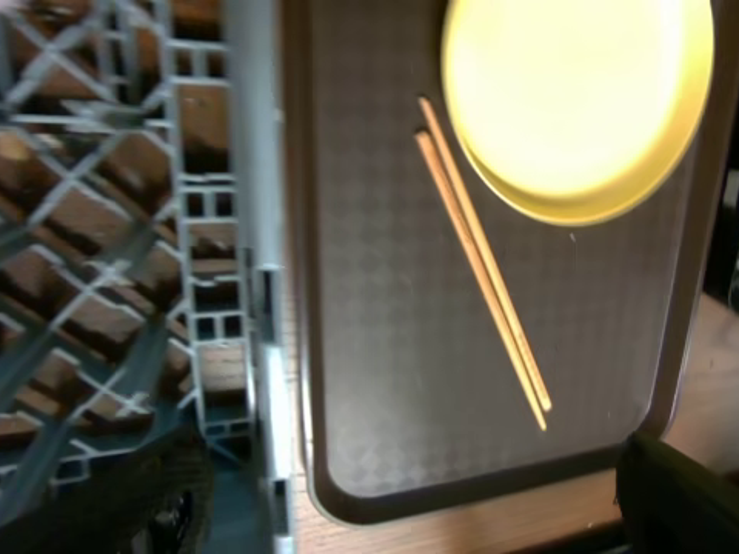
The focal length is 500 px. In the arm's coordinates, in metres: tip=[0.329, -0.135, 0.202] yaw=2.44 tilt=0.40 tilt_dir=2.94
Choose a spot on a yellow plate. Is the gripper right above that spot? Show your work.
Yellow plate: at (576, 76)
Spot straight below the gripper: (287, 247)
Error right in the image ≈ 0.180 m
Error up in the image ≈ 0.097 m
Image right, in the arm's axes = (cos(yaw), sin(yaw)) = (cos(2.44), sin(2.44)) = (-0.764, 0.645)
Image up, in the arm's axes = (-sin(yaw), cos(yaw)) = (-0.645, -0.764)
Move = error right × image right + error up × image up = 0.180 × (-0.764, 0.645) + 0.097 × (-0.645, -0.764) = (-0.200, 0.042) m
New position = tip + move = (0.329, -0.135) + (-0.200, 0.042) = (0.129, -0.093) m
Length of the move = √((-0.200)² + 0.042²) = 0.204 m
Lined up (within 0.02 m)? 0.204 ≥ 0.02, so no
